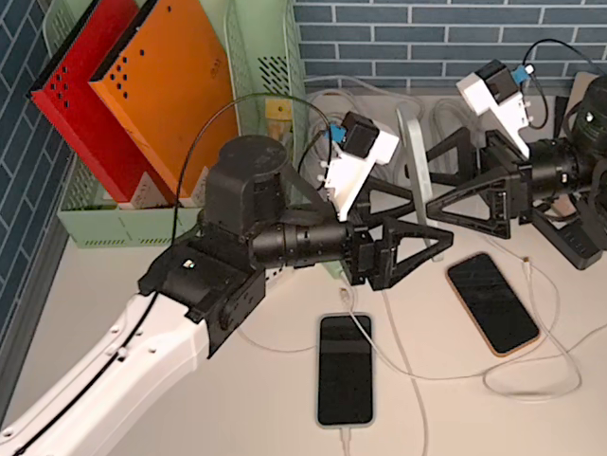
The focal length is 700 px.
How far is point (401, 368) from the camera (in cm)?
91.7
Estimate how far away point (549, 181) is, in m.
0.67
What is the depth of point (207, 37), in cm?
102.8
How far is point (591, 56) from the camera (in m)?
1.22
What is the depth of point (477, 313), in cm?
95.3
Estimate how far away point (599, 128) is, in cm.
62.6
